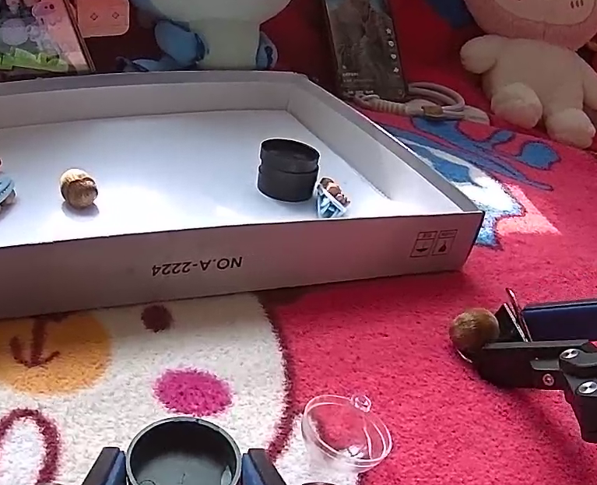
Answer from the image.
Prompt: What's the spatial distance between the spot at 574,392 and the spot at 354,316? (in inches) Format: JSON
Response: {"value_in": 4.1}

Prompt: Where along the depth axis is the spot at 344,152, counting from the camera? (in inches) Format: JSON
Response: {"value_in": 15.6}

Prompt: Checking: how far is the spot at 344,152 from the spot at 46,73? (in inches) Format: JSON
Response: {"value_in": 8.6}

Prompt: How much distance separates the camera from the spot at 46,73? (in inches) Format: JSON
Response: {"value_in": 14.9}

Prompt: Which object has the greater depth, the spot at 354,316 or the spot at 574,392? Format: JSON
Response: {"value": "spot at 354,316"}

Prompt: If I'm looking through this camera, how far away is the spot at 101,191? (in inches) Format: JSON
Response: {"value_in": 11.7}

